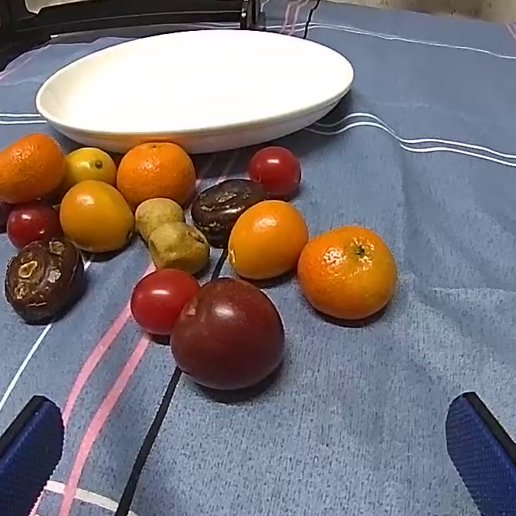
Question: Report the depth value at the tomato.
[a] 19 cm
[b] 10 cm
Answer: [a]

Question: Before the grasp: does the mandarin fit within a 8.5 cm grip aperture?
[a] No
[b] Yes
Answer: [b]

Question: Which of the two, the dark red plum or the mandarin, is further from the camera?
[a] the mandarin
[b] the dark red plum
Answer: [a]

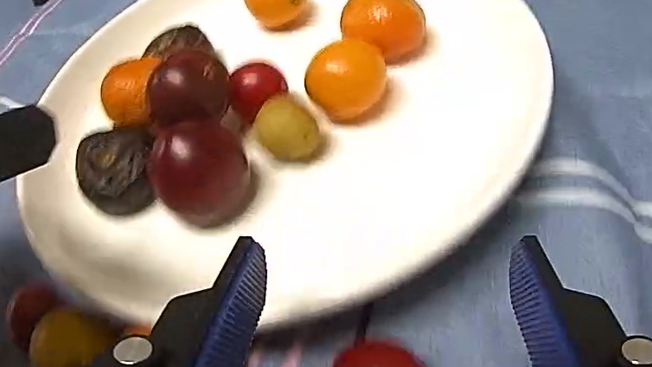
Question: Report the depth value at the yellow fruit.
[a] 12 cm
[b] 41 cm
[c] 6 cm
[d] 22 cm
Answer: [d]

Question: Before the grasp: does the yellow fruit fit within a 1 cm grip aperture?
[a] Yes
[b] No
Answer: [b]

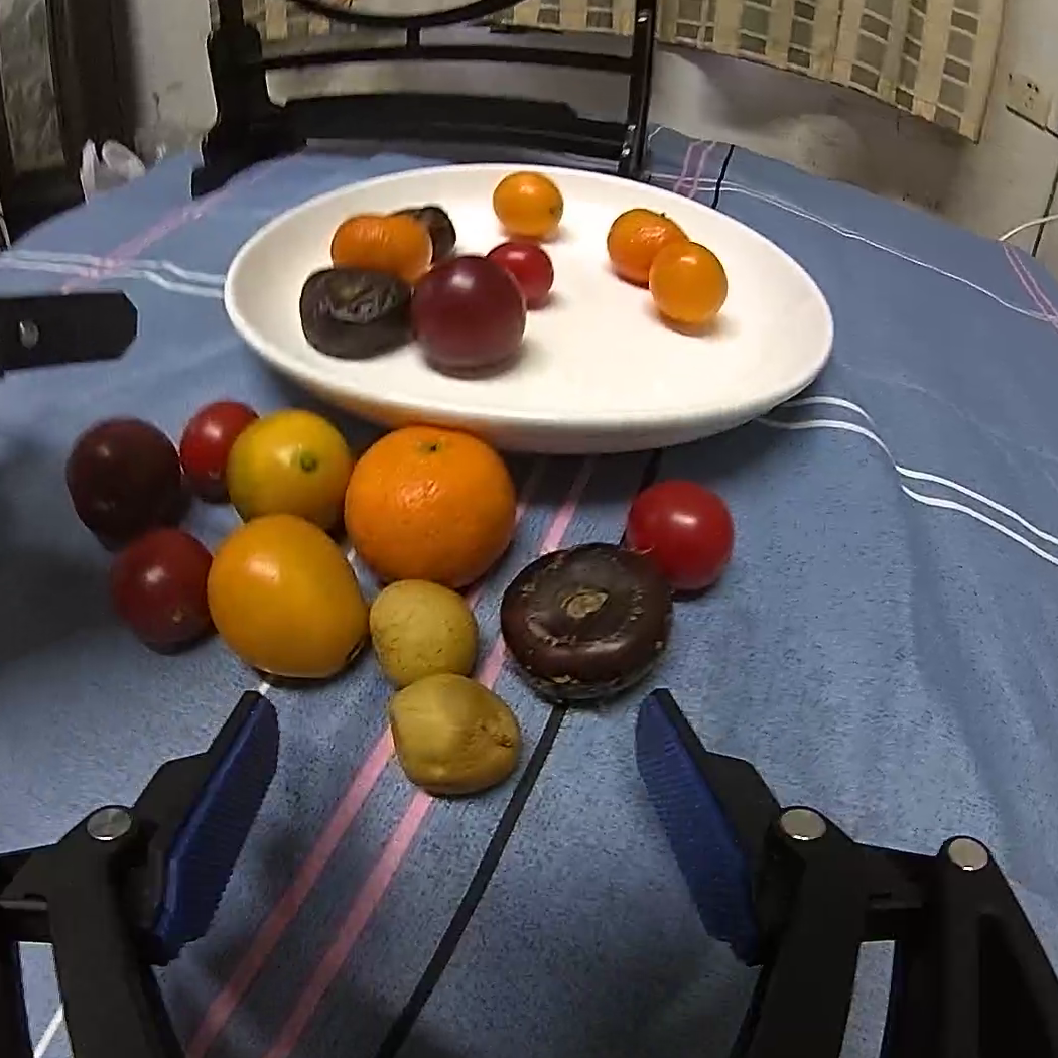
Question: Report the depth value at the bench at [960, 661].
[a] 5 cm
[b] 8 cm
[c] 14 cm
Answer: [c]

Question: Before the grasp: does the small yellow fruit fit within a 4 cm grip aperture?
[a] No
[b] Yes
Answer: [b]

